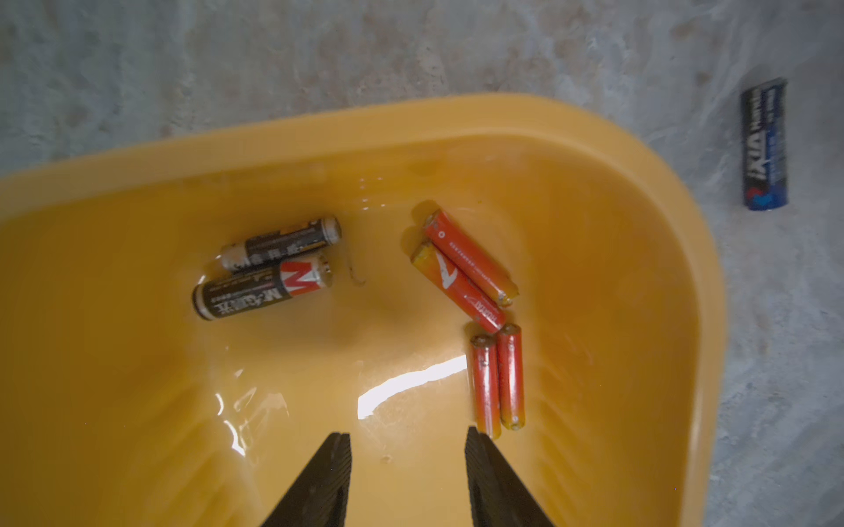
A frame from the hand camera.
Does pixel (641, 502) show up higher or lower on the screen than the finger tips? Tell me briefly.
Pixel (641, 502) is lower in the picture.

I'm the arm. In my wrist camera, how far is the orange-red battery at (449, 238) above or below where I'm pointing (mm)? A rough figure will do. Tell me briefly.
Shift 51mm up to line up.

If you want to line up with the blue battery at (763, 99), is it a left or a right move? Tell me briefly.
Looks like right.

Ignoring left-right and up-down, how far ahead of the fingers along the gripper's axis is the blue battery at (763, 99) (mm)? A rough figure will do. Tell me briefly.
Approximately 57mm.

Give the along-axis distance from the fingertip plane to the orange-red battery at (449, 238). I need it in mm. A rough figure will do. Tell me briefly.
That'd be 36mm.

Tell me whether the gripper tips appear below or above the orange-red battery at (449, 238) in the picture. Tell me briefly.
The gripper tips appear below the orange-red battery at (449, 238) in the picture.

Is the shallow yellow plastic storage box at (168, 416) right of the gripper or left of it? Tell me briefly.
The answer is left.

